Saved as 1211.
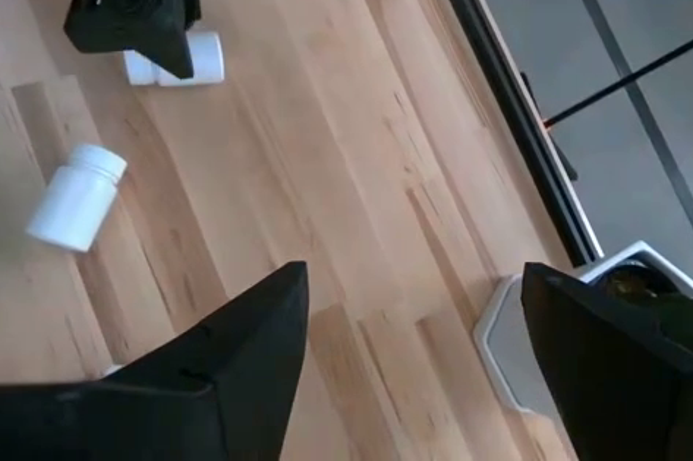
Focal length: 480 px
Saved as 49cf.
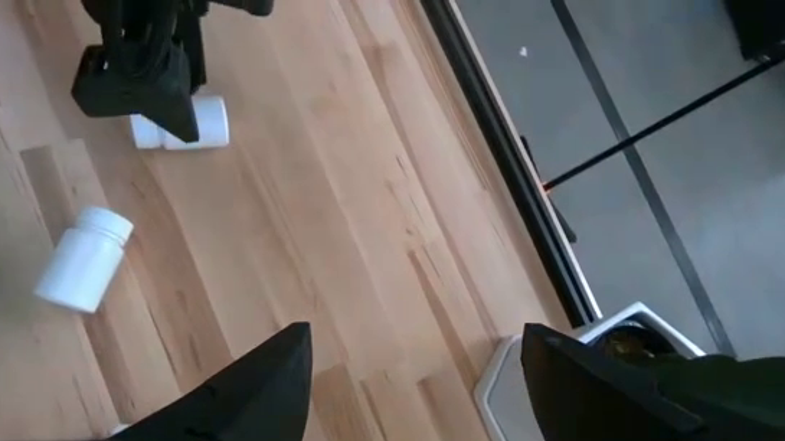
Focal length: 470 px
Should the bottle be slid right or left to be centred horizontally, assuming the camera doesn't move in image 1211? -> right
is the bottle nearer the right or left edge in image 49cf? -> left
